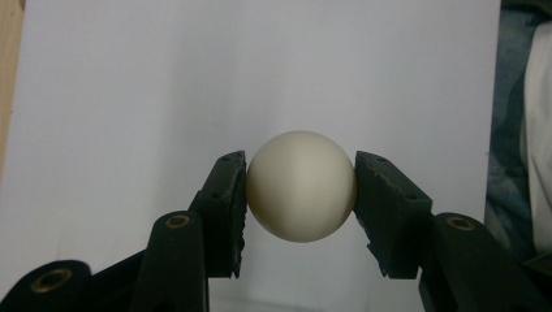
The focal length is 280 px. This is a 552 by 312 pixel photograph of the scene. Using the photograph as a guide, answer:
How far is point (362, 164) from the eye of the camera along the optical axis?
0.279ft

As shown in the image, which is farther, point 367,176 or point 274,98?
point 274,98

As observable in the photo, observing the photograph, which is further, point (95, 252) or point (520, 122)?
point (520, 122)

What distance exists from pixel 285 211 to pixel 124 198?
277 millimetres

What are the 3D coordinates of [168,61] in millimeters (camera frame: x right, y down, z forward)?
(-115, -101, 300)

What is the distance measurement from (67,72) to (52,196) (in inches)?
5.57

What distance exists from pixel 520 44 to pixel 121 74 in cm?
45.7

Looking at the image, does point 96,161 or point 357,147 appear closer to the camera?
point 357,147

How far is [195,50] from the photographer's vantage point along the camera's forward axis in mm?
297

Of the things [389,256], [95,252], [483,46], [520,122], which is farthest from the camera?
[520,122]

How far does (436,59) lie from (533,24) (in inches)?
7.36

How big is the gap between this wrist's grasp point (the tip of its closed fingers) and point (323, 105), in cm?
17.5

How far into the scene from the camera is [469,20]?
0.259m

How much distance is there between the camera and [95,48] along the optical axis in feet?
1.028

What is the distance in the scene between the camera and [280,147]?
86 mm

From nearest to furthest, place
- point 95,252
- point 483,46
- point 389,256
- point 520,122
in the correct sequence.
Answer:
point 389,256
point 483,46
point 95,252
point 520,122

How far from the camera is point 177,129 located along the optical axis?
29.6 centimetres

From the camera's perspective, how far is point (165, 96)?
299 mm

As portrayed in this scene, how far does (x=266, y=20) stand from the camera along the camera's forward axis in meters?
0.287

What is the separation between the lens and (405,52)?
266mm

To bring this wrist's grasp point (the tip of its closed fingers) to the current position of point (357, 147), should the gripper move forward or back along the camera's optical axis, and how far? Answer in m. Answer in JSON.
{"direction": "forward", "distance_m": 0.156}

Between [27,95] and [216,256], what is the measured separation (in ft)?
1.256

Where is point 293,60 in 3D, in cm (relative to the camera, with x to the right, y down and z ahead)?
(1.7, -9.6, 28.2)

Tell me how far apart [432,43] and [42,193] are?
0.439 metres

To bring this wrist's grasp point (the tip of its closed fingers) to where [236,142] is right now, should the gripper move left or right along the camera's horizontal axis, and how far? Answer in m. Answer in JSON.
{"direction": "left", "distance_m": 0.050}

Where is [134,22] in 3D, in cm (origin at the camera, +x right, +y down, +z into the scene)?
(-15.5, -14.7, 30.8)

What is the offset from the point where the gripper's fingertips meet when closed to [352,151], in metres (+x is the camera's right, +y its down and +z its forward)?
(0.063, -0.012, 0.157)
